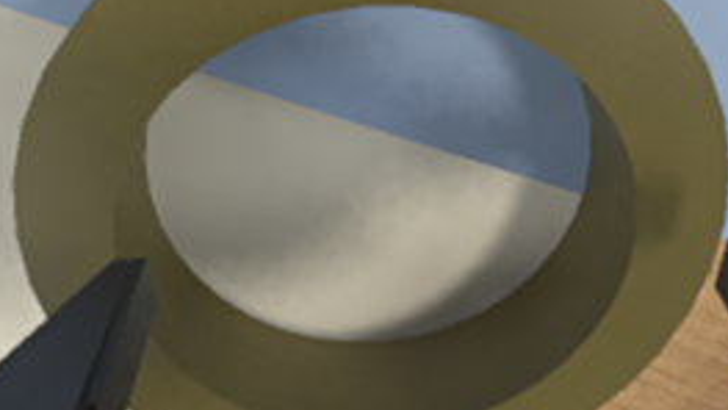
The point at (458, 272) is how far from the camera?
14.5 centimetres
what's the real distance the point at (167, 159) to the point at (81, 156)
3.1 centimetres
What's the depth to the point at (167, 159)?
12.9 centimetres
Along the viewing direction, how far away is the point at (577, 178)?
13.3 centimetres
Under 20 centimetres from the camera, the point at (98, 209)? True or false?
True
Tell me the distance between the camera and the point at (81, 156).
9.8 centimetres
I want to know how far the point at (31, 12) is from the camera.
11.1 centimetres
